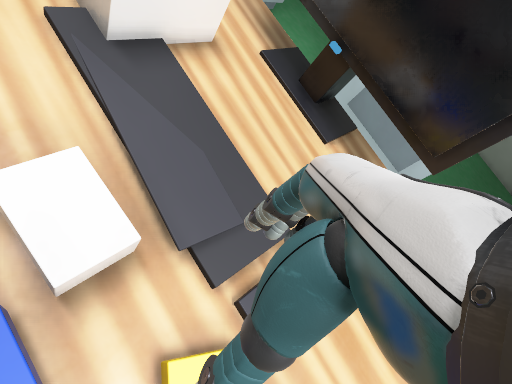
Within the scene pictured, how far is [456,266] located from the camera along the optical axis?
0.055 m

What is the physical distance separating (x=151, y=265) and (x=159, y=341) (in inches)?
3.41

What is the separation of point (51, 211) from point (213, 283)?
19.7 cm

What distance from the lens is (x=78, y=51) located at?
0.436 m

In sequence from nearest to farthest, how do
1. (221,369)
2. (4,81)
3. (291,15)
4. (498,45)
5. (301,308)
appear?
(301,308) < (221,369) < (4,81) < (498,45) < (291,15)

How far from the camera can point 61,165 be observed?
1.056 ft

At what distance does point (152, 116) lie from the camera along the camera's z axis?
1.468 ft

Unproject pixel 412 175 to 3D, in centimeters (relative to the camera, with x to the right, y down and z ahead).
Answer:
(91.1, -9.6, 174.4)

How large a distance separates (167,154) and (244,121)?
7.43 inches

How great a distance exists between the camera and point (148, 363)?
0.324 metres

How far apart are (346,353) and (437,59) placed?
46.9cm

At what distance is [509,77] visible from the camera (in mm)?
413

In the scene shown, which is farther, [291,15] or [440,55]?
[291,15]

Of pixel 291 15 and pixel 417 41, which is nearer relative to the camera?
pixel 417 41

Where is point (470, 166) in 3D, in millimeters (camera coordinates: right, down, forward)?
(2105, -250, 2940)

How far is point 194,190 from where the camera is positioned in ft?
1.382

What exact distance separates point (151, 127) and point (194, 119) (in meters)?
0.076

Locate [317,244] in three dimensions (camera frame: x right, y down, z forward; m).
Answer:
(0.018, 0.015, 0.088)

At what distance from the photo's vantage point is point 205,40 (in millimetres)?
605

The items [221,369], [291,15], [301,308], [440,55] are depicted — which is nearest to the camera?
[301,308]

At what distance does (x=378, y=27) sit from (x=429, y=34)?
0.082m

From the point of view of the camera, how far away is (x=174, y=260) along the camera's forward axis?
0.386 metres

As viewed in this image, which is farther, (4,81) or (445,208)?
(4,81)
